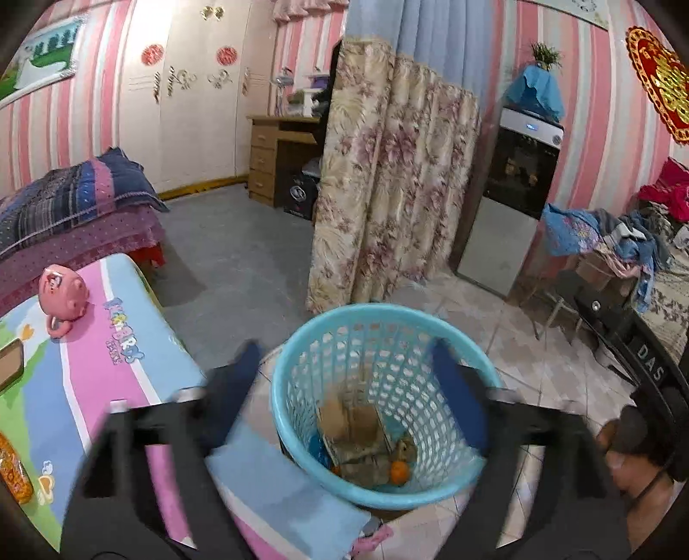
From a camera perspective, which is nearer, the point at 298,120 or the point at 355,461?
the point at 355,461

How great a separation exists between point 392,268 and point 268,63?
8.590ft

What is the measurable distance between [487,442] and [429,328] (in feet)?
0.945

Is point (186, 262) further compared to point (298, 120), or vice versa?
point (298, 120)

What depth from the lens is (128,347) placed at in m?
0.229

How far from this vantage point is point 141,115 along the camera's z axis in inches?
56.18

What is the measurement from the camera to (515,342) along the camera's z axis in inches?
40.85

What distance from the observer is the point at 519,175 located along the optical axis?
1079 millimetres

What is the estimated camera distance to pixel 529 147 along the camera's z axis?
979 mm

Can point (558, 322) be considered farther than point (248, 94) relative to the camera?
No

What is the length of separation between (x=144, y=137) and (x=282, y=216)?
1.483 metres

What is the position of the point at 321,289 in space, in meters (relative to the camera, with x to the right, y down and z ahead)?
(-0.078, 0.050, 0.883)

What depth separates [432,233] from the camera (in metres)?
1.123

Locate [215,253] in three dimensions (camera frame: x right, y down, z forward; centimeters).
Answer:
(-72.5, -11.7, 136.6)

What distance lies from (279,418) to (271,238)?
4.907 ft

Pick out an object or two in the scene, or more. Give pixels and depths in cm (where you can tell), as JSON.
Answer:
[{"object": "orange snack packet", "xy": [13, 469]}, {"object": "floral curtain", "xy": [387, 181], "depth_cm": 78.4}, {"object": "light blue plastic mesh basket", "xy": [387, 370]}, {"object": "low table", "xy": [86, 366]}, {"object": "small orange fruit", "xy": [398, 471], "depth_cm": 31.2}, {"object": "water dispenser", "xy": [512, 181]}]

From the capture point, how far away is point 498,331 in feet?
3.572

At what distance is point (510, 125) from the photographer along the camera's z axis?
0.989 metres
